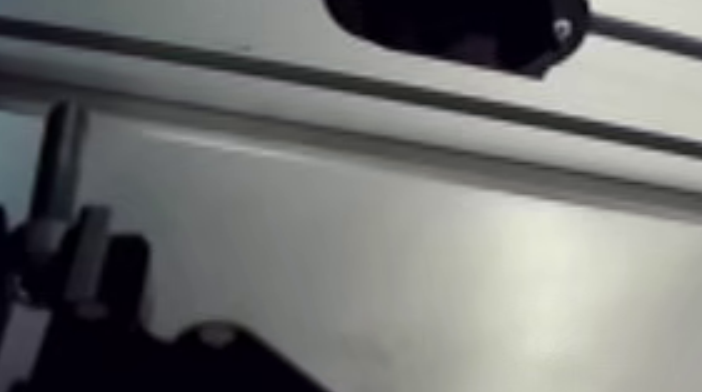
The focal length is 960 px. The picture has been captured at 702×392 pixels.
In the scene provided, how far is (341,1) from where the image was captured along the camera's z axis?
34.3 cm

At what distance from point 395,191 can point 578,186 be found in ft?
0.274

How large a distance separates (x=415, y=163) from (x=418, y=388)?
15.6 centimetres

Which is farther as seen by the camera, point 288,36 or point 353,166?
point 353,166

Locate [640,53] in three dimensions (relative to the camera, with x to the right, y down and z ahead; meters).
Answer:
(0.120, -0.057, 0.378)

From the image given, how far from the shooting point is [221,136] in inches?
15.17

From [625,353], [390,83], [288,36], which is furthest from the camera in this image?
[625,353]

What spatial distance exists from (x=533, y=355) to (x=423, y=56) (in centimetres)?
20.8

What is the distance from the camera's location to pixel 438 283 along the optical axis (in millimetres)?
449

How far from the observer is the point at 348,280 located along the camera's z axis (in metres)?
0.445

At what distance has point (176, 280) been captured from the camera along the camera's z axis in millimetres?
442

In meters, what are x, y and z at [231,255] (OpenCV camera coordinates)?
(-0.054, 0.027, 0.432)

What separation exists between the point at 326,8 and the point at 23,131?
0.134 meters

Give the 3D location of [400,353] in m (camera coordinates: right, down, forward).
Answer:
(0.026, 0.080, 0.484)

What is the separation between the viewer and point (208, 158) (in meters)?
0.391

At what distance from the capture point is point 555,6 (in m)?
0.348

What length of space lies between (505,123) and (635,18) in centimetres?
7.1

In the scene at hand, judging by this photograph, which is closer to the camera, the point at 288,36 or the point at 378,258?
the point at 288,36

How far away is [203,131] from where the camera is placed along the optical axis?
1.259 feet

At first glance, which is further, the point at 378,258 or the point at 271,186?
the point at 378,258

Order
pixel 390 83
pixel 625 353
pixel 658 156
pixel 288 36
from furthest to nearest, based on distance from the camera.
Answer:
pixel 625 353, pixel 658 156, pixel 390 83, pixel 288 36

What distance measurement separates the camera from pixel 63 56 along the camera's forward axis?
36.6cm

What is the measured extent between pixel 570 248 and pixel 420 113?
103mm
